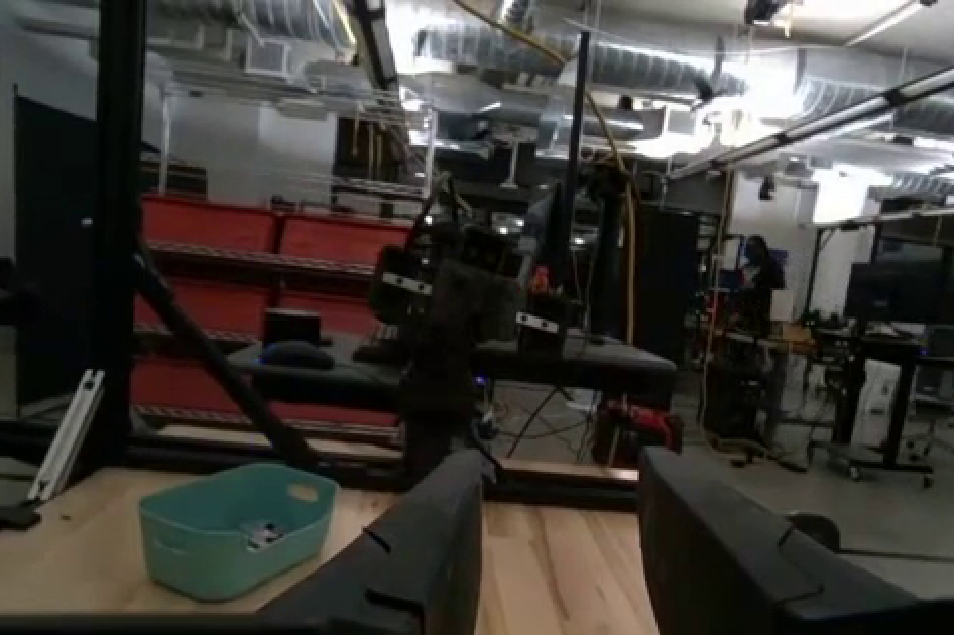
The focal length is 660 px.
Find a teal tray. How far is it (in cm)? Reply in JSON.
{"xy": [208, 555], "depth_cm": 46.6}
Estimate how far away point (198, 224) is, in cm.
240.8
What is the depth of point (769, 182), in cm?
502.1
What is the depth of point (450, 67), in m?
4.490
